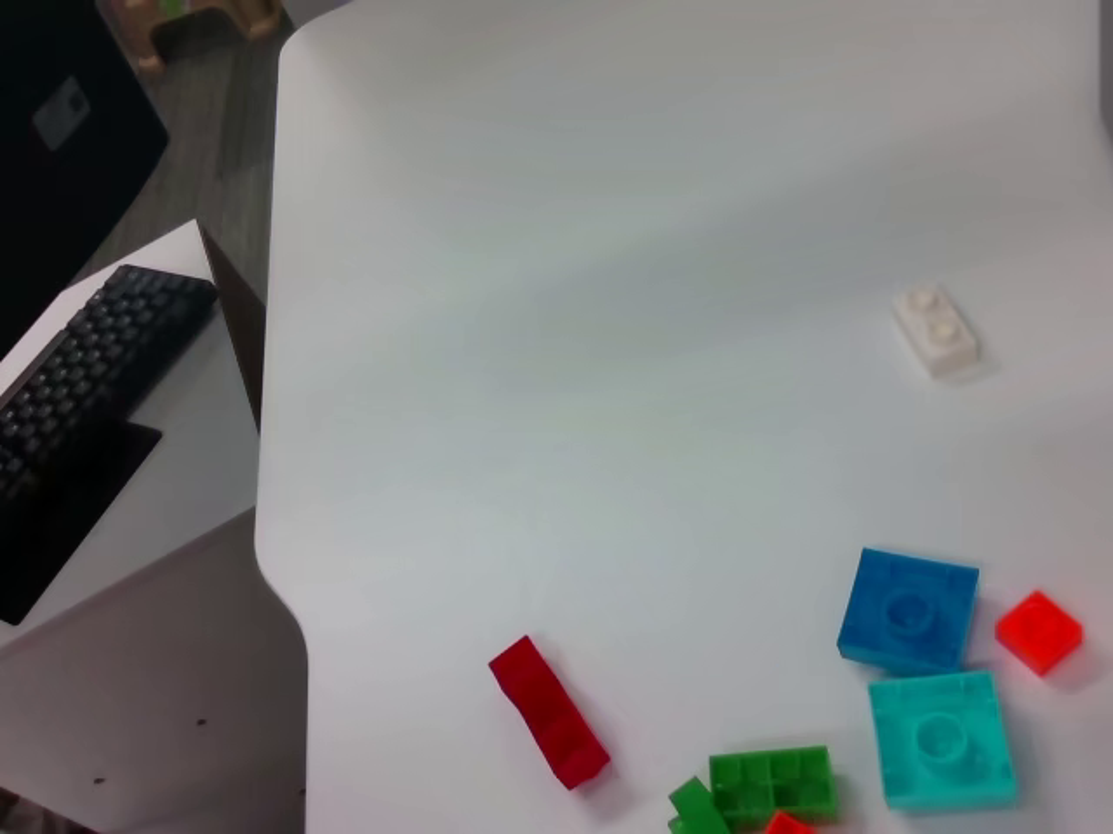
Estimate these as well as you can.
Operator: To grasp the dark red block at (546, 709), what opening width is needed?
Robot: 1.5 centimeters
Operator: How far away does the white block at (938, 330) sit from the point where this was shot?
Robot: 34.6 centimeters
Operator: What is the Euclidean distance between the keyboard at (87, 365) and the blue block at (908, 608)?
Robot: 72.4 centimeters
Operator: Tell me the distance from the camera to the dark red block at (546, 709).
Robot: 31.4 centimeters
